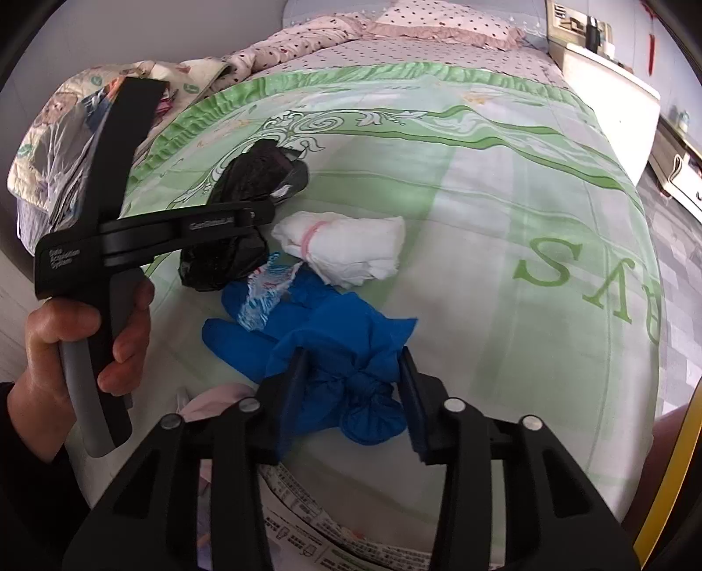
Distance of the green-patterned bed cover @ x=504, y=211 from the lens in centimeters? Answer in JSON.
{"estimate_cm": 17.6}
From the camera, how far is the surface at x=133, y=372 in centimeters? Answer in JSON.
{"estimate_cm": 11.5}
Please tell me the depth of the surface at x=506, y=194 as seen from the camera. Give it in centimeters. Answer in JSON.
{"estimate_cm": 18.5}
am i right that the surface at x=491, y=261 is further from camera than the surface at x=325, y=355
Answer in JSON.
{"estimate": true}
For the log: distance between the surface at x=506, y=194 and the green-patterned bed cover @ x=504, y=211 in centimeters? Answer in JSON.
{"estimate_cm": 2.2}
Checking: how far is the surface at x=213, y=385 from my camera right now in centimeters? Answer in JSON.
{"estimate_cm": 14.7}
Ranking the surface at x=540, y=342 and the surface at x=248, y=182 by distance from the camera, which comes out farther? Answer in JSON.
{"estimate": "surface at x=248, y=182"}
